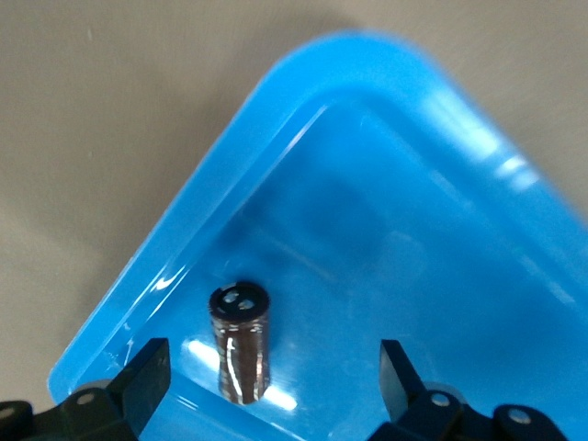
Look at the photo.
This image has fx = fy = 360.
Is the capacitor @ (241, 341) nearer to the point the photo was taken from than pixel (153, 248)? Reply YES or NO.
NO
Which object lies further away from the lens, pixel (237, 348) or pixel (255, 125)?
It's pixel (237, 348).
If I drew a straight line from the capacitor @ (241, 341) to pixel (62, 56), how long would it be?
Best guess: 5.4 inches.
